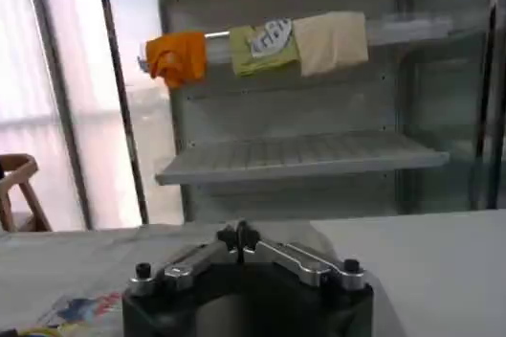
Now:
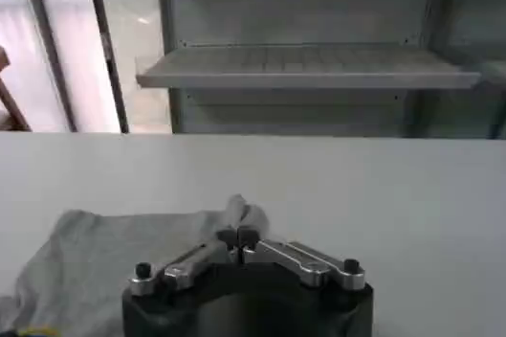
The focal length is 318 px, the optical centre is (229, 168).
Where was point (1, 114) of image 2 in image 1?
[26, 215]
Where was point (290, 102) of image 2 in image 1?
[291, 187]
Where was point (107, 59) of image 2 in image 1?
[131, 161]
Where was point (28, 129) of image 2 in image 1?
[49, 228]
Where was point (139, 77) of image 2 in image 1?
[156, 176]
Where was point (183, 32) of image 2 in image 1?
[191, 134]
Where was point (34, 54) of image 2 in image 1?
[59, 160]
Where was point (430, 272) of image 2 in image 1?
[400, 310]
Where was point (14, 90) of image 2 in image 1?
[40, 193]
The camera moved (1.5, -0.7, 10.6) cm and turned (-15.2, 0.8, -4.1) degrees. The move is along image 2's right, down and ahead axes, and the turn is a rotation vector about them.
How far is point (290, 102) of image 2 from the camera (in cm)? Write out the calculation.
Same point in image 1: (291, 187)
Lens distortion: small
With the camera's turn undone = (291, 187) rotated by (15.2, -0.8, 4.1) degrees = (289, 106)
Shift in y = 106 - 102 = 4 px, too small to triangulate
Estimated depth ≈ 122.7 cm
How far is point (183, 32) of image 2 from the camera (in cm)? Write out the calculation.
Same point in image 1: (191, 134)
Lens distortion: small
With the camera's turn undone = (191, 134) rotated by (15.2, -0.8, 4.1) degrees = (190, 41)
Shift in y = 41 - 32 = 9 px, too small to triangulate
Estimated depth ≈ 118.0 cm
